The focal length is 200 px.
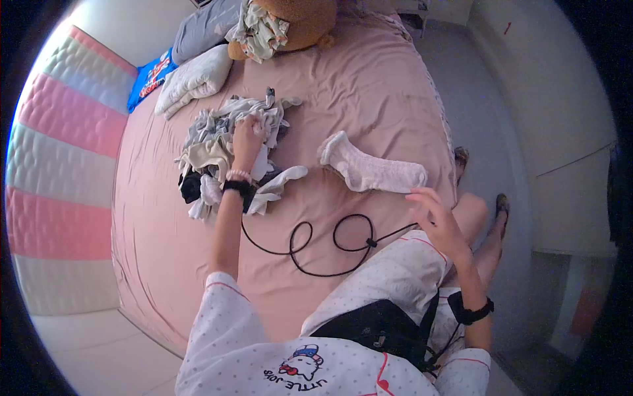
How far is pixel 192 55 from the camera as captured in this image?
0.66 meters

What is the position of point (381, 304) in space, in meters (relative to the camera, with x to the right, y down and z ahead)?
(0.133, 0.219, 0.349)

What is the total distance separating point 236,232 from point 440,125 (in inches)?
23.57

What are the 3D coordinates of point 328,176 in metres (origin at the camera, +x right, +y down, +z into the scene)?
(0.035, -0.050, 0.533)

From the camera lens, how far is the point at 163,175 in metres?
0.69

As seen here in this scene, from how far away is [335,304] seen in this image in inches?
15.43

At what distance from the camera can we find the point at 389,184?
0.47m

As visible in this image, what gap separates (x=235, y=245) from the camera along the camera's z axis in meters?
0.38

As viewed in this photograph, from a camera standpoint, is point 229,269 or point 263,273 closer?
point 229,269

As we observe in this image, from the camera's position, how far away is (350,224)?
50.5cm

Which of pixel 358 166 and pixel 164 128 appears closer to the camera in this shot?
pixel 358 166

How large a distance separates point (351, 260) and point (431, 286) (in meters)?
0.21

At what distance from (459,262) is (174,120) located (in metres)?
1.11

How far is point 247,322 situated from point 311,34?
88.1cm

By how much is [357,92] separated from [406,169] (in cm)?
28.2

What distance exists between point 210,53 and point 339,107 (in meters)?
0.63

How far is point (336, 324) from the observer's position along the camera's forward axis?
0.35 meters

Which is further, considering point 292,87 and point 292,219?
point 292,87

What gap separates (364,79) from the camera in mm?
551

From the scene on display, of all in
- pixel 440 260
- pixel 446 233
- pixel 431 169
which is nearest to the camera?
pixel 446 233

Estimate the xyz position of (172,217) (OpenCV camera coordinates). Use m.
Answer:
(-0.559, 0.086, 0.654)

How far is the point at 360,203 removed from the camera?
503 millimetres

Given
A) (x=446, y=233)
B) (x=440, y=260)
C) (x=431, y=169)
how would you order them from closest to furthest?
(x=446, y=233) → (x=440, y=260) → (x=431, y=169)
